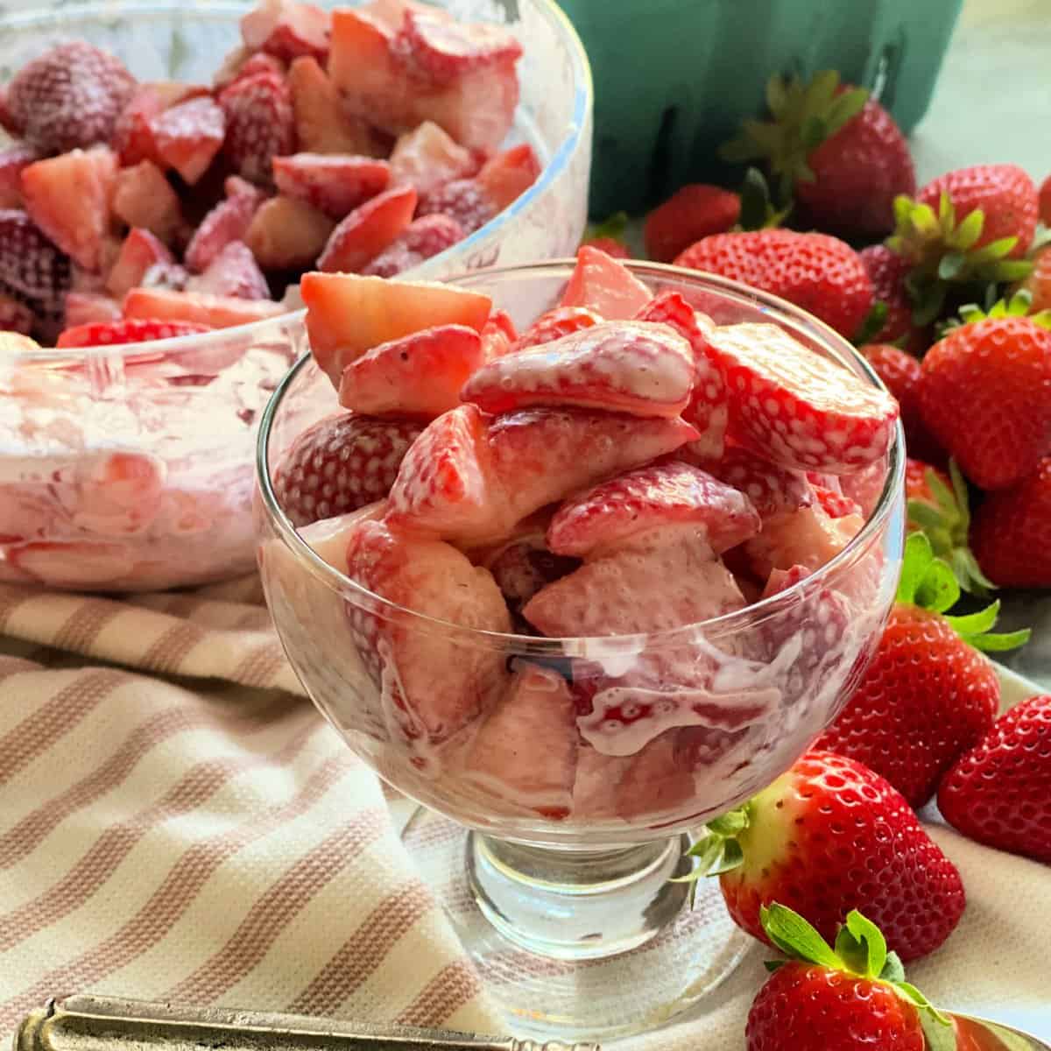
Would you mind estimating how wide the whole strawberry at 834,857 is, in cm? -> 2.9 centimetres.
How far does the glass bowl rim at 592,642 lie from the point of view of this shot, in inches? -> 13.1 inches.
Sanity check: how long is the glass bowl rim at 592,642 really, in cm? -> 10.0 centimetres.
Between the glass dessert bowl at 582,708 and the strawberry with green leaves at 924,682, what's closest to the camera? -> The glass dessert bowl.
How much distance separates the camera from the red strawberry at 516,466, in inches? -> 13.7 inches.
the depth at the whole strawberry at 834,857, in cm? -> 39.4 centimetres.
